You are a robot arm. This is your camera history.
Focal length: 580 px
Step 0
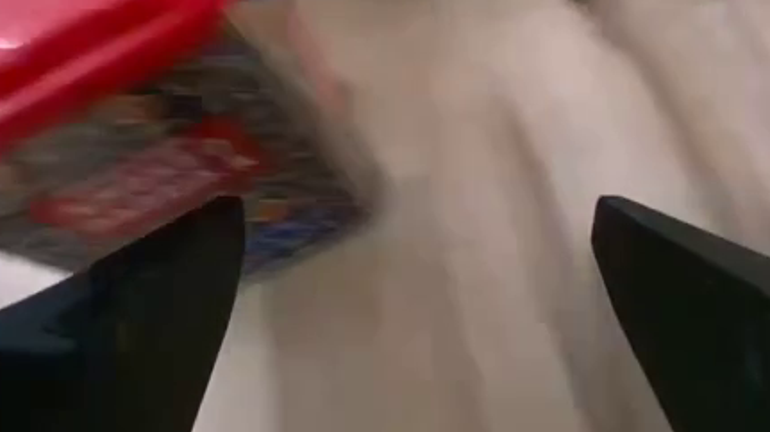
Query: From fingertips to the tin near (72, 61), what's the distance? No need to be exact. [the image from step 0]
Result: around 67 mm
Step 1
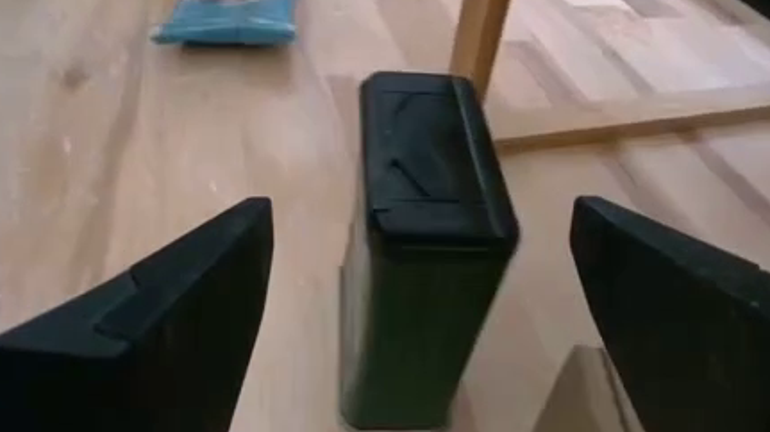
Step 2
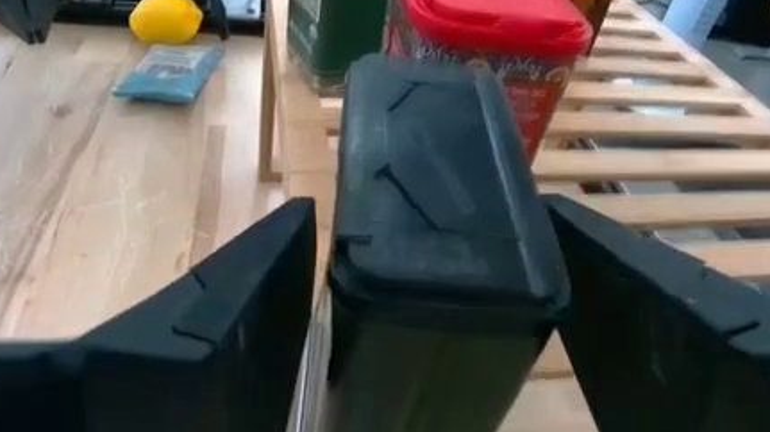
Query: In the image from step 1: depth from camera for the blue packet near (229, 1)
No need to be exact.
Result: around 307 mm
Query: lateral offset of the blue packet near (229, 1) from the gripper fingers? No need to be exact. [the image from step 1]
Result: 88 mm left
